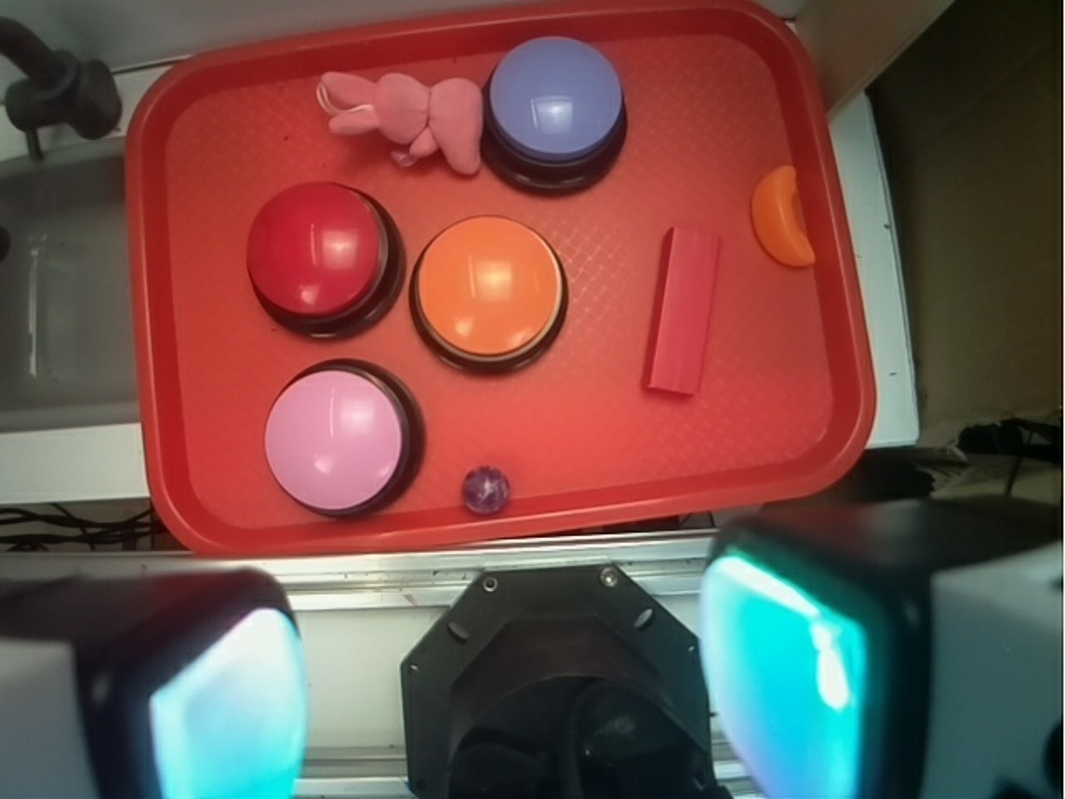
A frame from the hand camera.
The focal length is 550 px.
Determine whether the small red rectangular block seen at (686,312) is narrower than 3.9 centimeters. yes
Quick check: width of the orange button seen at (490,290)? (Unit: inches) 3.1 inches
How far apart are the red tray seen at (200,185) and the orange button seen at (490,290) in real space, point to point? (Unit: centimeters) 19.1 centimeters
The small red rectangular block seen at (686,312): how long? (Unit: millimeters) 88 millimeters
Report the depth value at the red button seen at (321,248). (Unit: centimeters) 28.1 centimeters
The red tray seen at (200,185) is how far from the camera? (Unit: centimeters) 31.6 centimeters
